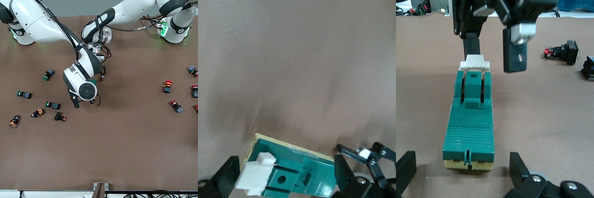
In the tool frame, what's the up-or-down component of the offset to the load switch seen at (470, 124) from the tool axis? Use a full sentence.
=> In the end effector frame, the vertical misalignment between the approach axis and the load switch seen at (470, 124) is 4.1 cm up.
